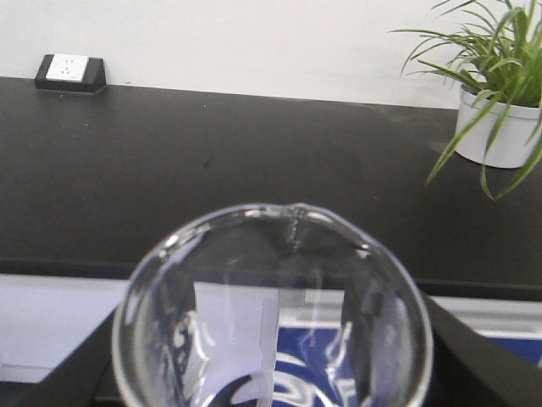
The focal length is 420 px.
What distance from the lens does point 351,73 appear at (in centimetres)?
111.2

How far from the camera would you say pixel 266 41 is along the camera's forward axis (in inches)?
42.34

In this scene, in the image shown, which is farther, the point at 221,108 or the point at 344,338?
the point at 221,108

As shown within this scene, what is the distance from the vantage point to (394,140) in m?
0.921

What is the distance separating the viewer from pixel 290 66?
1.105 m

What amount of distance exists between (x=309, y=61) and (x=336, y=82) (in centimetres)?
9.4

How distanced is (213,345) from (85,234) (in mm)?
491

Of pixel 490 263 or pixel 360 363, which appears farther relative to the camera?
pixel 490 263

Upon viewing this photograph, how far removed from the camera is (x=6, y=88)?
103.0cm

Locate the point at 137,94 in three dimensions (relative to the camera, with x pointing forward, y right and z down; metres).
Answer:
(1.073, -0.340, -0.241)

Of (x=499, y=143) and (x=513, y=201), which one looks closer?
(x=513, y=201)

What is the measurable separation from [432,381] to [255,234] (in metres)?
0.051

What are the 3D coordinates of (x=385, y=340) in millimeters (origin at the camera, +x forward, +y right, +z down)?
(92, 25, 33)

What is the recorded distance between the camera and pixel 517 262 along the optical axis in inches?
22.12

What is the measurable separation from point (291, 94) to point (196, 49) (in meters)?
0.277

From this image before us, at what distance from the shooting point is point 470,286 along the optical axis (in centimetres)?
51.7

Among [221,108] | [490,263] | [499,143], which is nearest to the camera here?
[490,263]

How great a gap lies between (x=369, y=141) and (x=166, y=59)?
576mm

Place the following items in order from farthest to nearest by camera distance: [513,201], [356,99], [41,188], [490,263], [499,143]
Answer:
[356,99] → [499,143] → [513,201] → [41,188] → [490,263]

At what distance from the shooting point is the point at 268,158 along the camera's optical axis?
791mm

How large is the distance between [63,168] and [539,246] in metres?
0.738

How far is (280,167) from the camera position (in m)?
0.758

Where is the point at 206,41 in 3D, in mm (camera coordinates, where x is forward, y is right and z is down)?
(1080, -166, -378)
